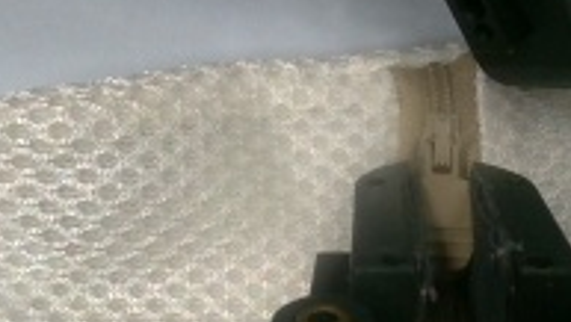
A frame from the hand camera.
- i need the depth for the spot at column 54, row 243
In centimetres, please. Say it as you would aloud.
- twelve centimetres
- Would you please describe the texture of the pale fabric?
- It is a mesh with many small, honeycomb-like holes.
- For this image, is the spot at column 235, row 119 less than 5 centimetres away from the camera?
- no
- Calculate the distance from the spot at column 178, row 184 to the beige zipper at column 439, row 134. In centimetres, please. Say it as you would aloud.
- five centimetres
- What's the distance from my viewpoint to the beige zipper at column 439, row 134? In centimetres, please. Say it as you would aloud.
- eleven centimetres
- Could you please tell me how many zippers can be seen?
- Just one
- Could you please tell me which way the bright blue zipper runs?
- The zipper is beige, not blue; it runs roughly up and down.
